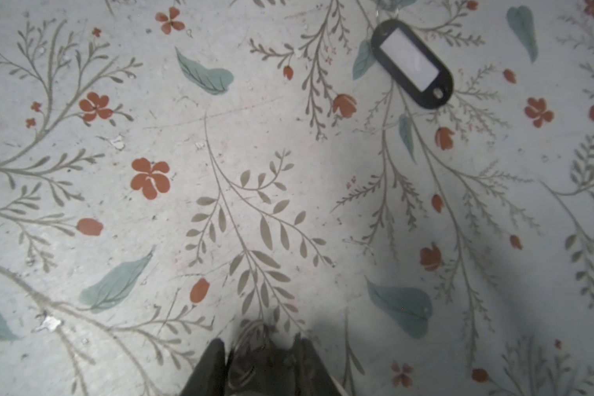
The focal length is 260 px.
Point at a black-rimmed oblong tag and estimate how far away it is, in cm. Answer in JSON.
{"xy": [418, 70], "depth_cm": 13.0}
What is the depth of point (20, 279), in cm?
9.9
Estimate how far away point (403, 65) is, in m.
0.129
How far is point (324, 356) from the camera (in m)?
0.110
